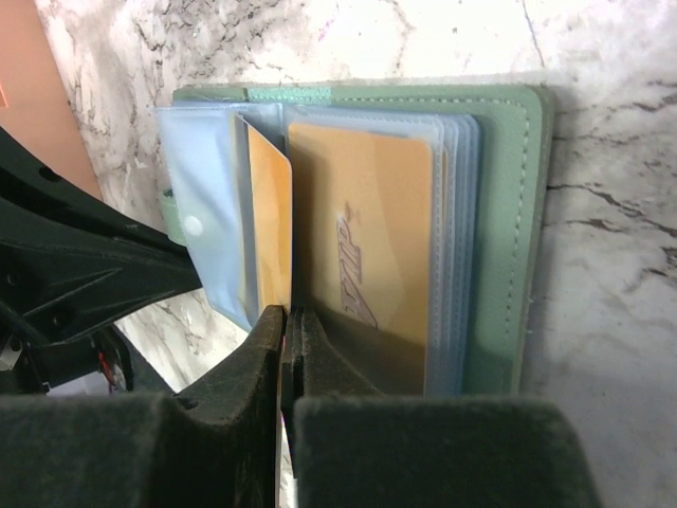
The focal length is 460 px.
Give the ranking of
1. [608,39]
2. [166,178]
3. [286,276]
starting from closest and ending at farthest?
[608,39], [286,276], [166,178]

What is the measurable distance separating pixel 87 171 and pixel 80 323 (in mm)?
179

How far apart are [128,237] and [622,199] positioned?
19.2 centimetres

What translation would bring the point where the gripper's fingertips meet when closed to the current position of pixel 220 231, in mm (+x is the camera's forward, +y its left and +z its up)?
(33, 32, 28)

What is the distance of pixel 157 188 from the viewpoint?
9.86 inches

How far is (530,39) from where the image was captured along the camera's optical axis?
8.6cm

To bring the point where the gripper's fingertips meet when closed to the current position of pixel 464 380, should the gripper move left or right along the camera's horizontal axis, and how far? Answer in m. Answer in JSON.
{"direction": "right", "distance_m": 0.046}

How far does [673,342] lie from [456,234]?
0.137 ft

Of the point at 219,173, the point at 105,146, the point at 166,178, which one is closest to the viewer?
the point at 219,173

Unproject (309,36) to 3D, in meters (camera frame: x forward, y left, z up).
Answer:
(0.128, 0.008, 0.061)

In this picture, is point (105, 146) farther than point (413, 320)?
Yes

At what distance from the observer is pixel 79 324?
21.0cm

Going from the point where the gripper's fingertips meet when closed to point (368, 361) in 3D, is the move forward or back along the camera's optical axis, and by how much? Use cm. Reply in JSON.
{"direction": "back", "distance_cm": 2.2}

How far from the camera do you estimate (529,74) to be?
87mm

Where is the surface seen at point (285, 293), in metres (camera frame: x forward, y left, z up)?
(0.144, 0.017, -0.013)

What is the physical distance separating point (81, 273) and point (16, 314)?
0.108 ft

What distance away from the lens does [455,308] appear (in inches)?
4.15

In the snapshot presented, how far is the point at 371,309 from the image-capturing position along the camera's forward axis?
121 millimetres

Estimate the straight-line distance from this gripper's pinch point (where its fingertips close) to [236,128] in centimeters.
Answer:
6.4

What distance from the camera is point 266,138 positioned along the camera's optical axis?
0.449 feet

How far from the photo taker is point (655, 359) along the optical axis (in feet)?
0.279

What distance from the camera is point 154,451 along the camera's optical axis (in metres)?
0.030

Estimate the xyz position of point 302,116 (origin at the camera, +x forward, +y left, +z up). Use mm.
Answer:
(126, 10, 38)

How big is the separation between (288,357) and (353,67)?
0.075 metres

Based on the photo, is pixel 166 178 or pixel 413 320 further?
pixel 166 178
